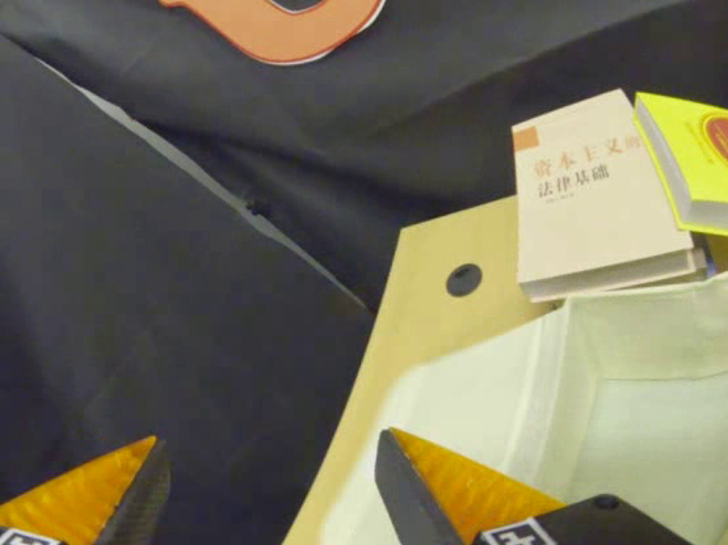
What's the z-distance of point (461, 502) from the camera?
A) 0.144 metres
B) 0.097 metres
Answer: B
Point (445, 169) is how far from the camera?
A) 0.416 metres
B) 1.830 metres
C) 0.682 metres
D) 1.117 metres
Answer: C
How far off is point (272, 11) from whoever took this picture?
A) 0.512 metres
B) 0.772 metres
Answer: A
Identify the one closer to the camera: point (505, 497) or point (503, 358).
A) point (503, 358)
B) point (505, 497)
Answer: B
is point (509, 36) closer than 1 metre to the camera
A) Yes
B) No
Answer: A
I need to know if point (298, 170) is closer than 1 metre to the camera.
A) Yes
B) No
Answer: A
